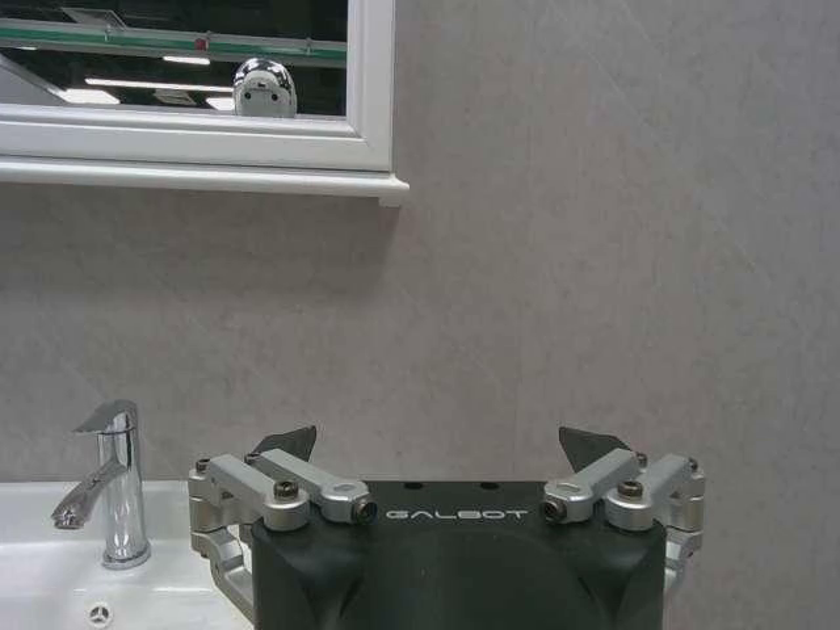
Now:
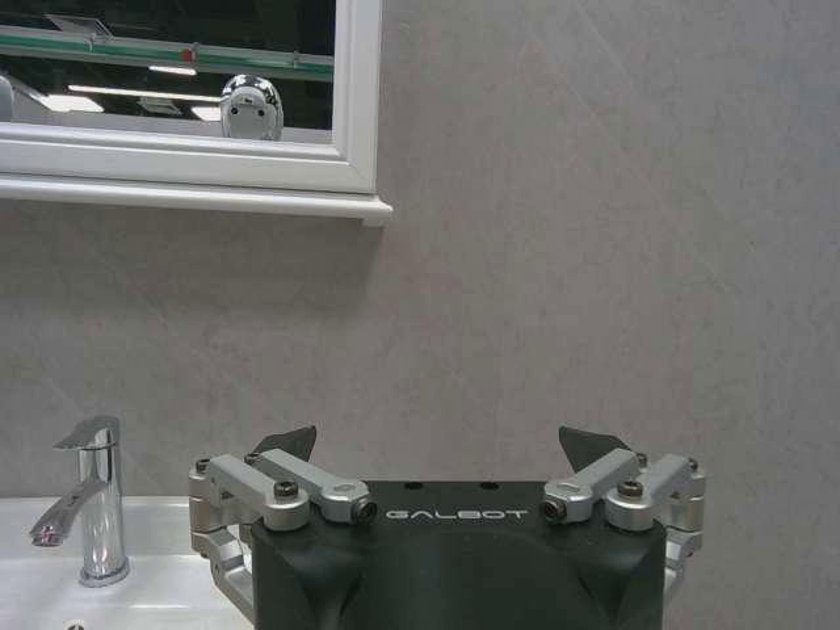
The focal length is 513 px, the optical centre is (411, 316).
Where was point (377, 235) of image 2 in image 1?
[393, 215]
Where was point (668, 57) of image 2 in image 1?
[696, 23]
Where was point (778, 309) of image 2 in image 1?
[812, 287]
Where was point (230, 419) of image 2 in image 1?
[247, 403]
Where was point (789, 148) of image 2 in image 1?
[826, 118]
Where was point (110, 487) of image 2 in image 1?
[130, 471]
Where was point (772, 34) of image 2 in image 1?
out of view
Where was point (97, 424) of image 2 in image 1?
[116, 408]
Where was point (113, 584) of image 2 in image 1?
[135, 567]
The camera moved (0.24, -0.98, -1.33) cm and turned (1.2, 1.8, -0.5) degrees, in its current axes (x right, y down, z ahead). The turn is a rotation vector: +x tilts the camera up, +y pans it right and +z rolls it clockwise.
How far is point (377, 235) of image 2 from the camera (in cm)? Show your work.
Same point in image 1: (393, 215)
Lens distortion: small
With the camera's turn undone = (393, 215) rotated by (-1.2, -1.8, 0.5) degrees = (378, 226)
Parallax in y = 226 - 235 = -9 px, too small to triangulate
Depth by eye ≈ 66.5 cm
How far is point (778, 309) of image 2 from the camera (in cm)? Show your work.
Same point in image 1: (812, 287)
Lens distortion: small
With the camera's turn undone = (812, 287) rotated by (-1.2, -1.8, 0.5) degrees = (786, 302)
Parallax in x = 786 - 778 = 8 px, too small to triangulate
Depth by eye ≈ 73.3 cm
